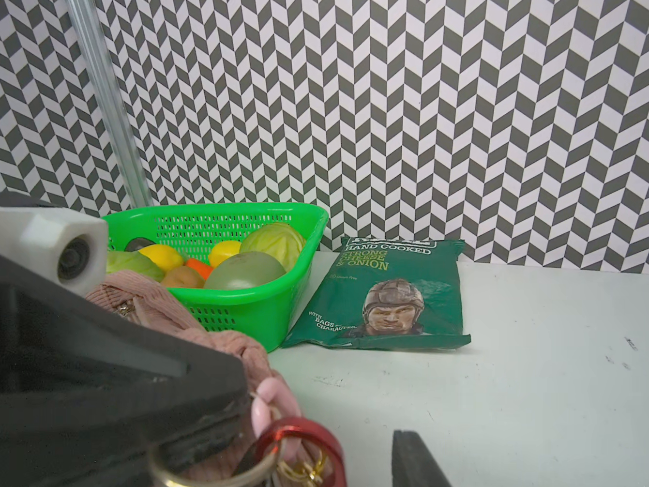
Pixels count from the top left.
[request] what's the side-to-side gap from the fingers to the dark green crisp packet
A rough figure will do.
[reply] right 83 mm
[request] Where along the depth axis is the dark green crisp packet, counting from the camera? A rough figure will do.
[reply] 367 mm
